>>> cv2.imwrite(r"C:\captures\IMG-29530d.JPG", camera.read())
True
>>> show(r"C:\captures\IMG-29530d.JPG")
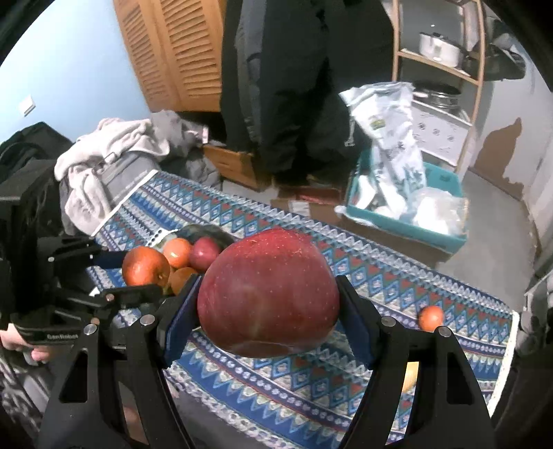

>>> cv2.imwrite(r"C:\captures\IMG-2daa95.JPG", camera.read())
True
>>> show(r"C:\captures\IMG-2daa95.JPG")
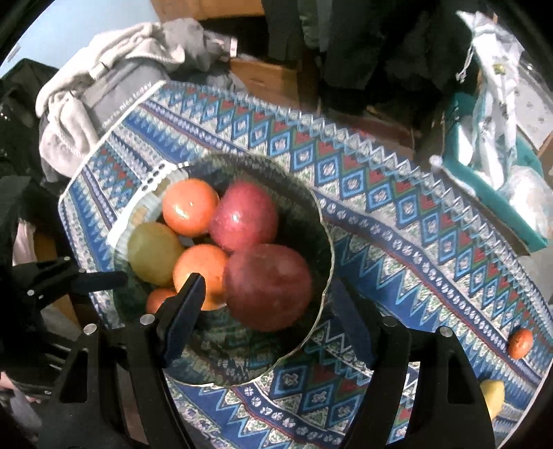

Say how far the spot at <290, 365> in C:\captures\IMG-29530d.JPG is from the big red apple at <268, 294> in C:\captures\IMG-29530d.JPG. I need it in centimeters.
roughly 29.1 centimetres
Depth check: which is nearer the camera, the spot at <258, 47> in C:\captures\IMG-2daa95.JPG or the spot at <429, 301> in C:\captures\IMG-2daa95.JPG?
The spot at <429, 301> in C:\captures\IMG-2daa95.JPG is closer.
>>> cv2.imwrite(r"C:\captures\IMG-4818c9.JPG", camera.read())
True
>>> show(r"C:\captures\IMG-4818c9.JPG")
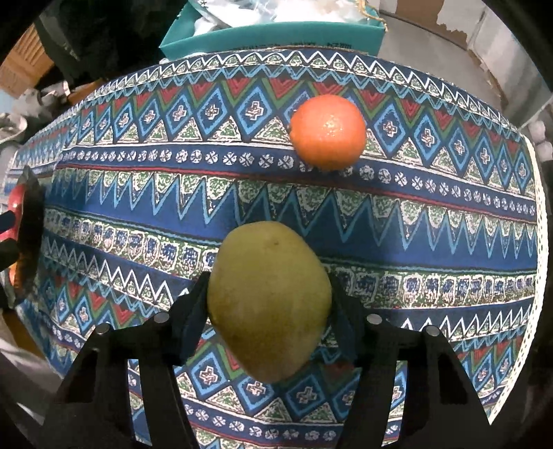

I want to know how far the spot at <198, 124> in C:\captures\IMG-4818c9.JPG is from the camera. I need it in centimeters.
15.8 centimetres or so.
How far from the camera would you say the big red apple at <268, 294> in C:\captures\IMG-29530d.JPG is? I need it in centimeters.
About 7.6 centimetres.
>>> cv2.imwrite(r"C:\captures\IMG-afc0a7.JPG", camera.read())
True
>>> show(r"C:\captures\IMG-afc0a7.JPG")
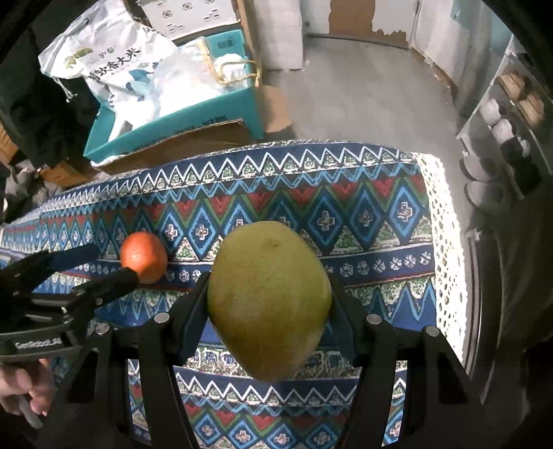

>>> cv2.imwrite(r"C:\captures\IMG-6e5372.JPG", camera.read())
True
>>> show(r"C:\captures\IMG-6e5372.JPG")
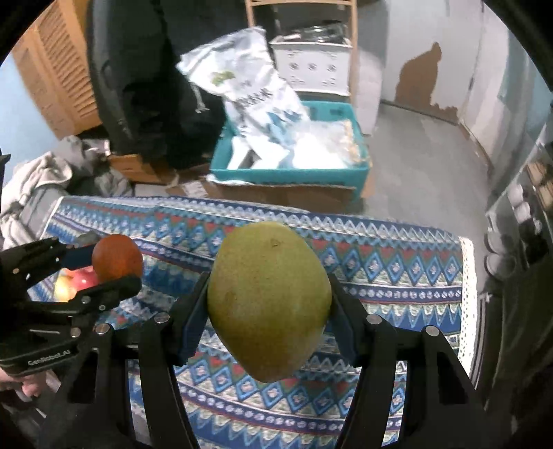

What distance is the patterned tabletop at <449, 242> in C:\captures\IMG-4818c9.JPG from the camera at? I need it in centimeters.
Somewhere near 11.9 centimetres.
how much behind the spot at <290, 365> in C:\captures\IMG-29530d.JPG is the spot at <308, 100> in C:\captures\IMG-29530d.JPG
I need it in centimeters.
About 20.1 centimetres further away.
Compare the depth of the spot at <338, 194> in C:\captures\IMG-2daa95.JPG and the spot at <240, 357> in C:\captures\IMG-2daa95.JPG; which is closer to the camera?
Going with the spot at <240, 357> in C:\captures\IMG-2daa95.JPG.
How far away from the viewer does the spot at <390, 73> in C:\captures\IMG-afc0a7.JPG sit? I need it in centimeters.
That's 74.6 centimetres.
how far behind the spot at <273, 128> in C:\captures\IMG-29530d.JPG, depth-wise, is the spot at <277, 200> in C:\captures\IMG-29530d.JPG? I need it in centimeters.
About 25.4 centimetres further away.
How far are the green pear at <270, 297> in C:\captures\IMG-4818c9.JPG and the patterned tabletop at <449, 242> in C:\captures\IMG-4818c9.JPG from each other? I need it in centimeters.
I'd say 14.5 centimetres.
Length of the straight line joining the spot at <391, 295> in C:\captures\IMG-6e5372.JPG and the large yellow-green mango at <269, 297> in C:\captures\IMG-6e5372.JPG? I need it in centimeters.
Straight line: 27.3 centimetres.
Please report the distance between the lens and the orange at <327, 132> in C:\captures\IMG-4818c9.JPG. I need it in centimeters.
About 10.5 centimetres.
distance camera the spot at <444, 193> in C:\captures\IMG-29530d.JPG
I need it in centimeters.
The depth is 38.1 centimetres.
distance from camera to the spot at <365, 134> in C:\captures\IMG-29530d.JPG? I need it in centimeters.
I'd estimate 47.0 centimetres.
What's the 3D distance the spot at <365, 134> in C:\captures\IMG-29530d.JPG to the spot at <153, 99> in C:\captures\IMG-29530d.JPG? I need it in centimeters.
112.9 centimetres or so.
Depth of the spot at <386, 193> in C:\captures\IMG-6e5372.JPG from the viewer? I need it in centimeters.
Maybe 78.7 centimetres.
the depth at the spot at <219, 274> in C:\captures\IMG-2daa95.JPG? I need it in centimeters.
It's about 17.8 centimetres away.
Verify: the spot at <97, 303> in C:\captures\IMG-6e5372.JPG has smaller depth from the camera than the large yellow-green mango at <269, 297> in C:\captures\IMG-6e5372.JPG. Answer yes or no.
No
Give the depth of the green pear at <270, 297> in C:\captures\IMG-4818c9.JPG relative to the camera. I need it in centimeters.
8.0 centimetres or so.
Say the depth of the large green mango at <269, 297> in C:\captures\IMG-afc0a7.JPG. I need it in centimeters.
Roughly 7.7 centimetres.
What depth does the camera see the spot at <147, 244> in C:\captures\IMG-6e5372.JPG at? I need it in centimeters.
The camera is 34.3 centimetres from the spot at <147, 244> in C:\captures\IMG-6e5372.JPG.
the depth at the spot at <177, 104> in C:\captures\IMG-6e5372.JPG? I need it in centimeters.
Estimated at 52.1 centimetres.
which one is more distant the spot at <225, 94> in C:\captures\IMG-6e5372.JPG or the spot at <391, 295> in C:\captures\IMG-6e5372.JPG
The more distant is the spot at <225, 94> in C:\captures\IMG-6e5372.JPG.
